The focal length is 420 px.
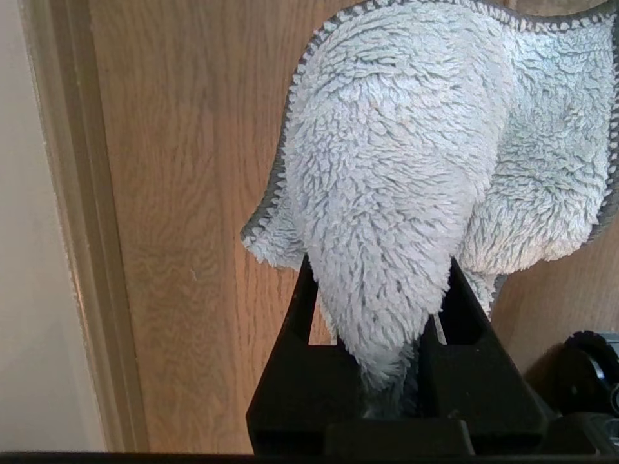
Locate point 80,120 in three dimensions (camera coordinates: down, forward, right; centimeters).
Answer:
(-10.7, 41.7, -21.9)

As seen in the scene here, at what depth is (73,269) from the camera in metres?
0.44

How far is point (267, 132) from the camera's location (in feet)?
1.49

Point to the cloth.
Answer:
(427,147)

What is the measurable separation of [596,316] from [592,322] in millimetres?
10

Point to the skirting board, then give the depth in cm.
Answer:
[86, 226], 44.0 cm

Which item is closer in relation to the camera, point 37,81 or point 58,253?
point 37,81

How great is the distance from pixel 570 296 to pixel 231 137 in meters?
0.45

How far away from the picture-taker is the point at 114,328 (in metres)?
0.51

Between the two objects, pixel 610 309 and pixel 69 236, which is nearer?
pixel 69 236

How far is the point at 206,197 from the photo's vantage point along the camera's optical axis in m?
0.48

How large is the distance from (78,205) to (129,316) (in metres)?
0.18

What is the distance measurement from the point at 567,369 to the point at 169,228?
51.2 cm

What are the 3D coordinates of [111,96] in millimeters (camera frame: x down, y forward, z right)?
(-139, 445, -202)

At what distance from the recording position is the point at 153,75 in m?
0.44

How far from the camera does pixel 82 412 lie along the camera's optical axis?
492 mm

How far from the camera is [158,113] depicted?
0.45 meters

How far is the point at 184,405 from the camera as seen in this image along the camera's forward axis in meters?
0.61

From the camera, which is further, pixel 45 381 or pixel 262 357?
pixel 262 357
